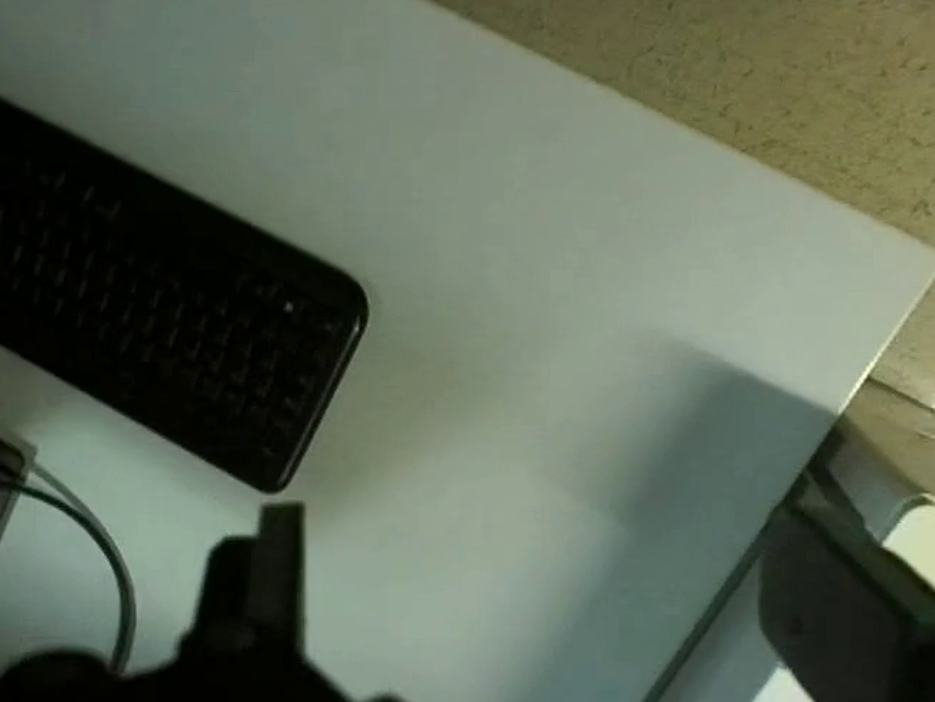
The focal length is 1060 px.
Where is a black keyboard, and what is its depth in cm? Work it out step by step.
Position in the image: (69, 263)
Edges: (17, 354), (115, 158)
Apparent span = √((115 − 17)² + (354 − 158)²) = 219 px
Actual span ≈ 16.3 cm
Distance = focal length × actual span ÷ apparent span = 1060 × 16.3 ÷ 219 = 78.9 cm
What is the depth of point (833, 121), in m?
1.307
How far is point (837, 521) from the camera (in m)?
0.158
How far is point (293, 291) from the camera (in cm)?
72.0
